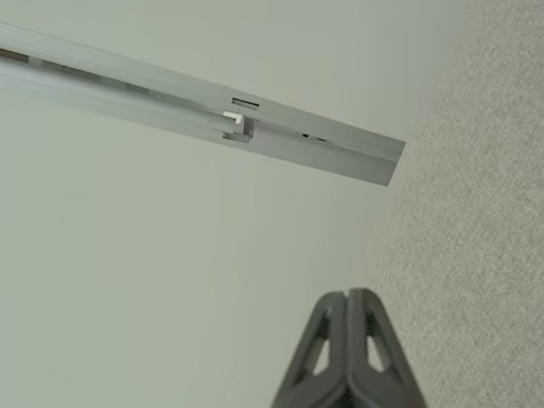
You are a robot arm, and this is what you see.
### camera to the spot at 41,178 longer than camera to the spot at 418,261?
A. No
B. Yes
B.

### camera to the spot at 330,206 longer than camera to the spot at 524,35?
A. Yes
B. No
A.

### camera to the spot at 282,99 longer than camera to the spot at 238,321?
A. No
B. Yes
A.

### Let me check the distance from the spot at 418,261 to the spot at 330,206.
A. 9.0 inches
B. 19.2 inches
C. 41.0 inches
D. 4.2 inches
B.

